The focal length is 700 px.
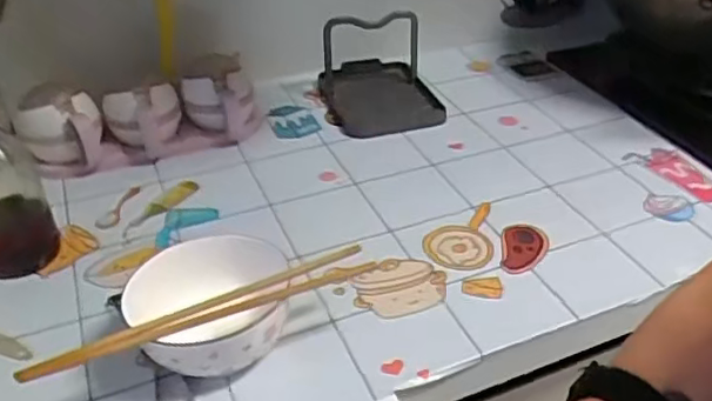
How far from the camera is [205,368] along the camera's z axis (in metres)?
0.542

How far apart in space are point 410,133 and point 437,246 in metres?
0.224

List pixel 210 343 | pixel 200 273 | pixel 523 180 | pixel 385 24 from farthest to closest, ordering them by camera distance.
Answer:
pixel 385 24
pixel 523 180
pixel 200 273
pixel 210 343

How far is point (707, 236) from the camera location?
2.316ft

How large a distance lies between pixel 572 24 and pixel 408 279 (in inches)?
22.73

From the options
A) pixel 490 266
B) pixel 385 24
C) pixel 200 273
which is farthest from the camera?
pixel 385 24

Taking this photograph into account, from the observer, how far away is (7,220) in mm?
693

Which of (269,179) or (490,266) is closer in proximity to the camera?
(490,266)

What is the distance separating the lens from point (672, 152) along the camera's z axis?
0.830 m

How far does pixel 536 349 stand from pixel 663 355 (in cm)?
28.7

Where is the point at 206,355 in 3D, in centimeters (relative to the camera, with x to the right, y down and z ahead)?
(-11.0, 11.5, 53.4)

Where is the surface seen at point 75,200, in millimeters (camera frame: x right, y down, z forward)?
(-310, 0, 816)

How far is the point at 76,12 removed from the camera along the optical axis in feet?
3.695

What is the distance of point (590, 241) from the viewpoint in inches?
27.45

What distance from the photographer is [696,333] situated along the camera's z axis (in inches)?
12.66

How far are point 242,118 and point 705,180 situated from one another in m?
0.562

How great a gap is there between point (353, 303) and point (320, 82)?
1.534 ft

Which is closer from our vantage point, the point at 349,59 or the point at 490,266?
the point at 490,266

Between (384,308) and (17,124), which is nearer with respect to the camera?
(384,308)

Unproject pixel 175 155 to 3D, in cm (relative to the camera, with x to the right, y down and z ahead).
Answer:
(-21.8, -5.4, 88.0)

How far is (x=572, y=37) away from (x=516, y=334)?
63.1 cm

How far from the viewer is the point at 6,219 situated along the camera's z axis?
69.2cm

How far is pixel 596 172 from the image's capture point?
0.806m
